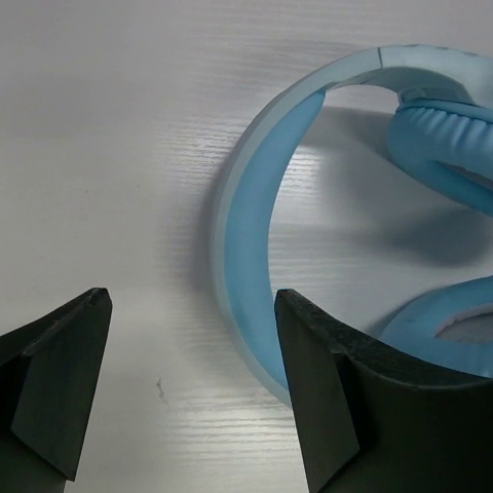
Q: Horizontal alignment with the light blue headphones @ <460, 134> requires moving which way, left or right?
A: That's right.
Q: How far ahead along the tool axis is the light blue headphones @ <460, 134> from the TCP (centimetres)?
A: Approximately 6.7 cm.
